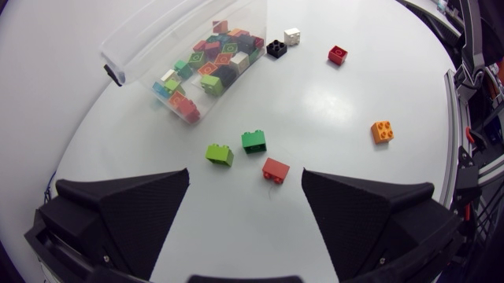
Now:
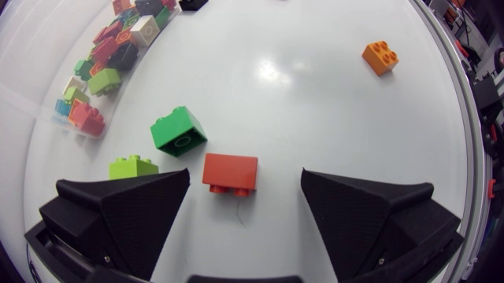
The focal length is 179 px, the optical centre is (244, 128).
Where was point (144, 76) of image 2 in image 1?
[234, 96]
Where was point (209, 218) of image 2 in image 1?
[253, 189]
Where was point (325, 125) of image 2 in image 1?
[329, 163]
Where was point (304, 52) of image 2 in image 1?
[334, 116]
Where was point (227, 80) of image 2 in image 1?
[286, 120]
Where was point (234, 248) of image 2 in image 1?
[260, 209]
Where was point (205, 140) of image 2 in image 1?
[265, 150]
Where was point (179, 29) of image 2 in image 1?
[263, 69]
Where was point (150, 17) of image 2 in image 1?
[246, 55]
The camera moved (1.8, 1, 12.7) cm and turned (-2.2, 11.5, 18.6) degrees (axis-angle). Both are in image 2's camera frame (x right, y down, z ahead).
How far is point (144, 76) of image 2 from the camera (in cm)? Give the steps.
Match in image 1: (234, 96)
Lens distortion: too large to triangulate
Estimated depth ~ 17.8 cm
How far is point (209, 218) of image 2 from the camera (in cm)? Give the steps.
Match in image 1: (253, 189)
Lens distortion: too large to triangulate
Estimated depth ~ 12.1 cm
